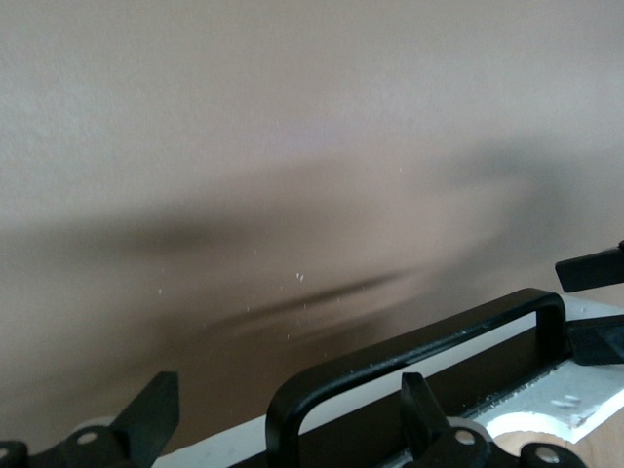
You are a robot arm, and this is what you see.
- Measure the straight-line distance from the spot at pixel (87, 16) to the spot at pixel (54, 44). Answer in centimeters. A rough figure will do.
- That's roughly 2 cm.
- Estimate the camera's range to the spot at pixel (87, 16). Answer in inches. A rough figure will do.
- 8 in from the camera.
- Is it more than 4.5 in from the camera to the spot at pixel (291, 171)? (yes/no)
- Yes.
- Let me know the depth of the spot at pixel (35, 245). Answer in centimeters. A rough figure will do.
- Roughly 20 cm from the viewpoint.
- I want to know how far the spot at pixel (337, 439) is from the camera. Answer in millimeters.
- Roughly 172 mm.
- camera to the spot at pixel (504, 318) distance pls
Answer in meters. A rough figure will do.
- It's 0.21 m away.
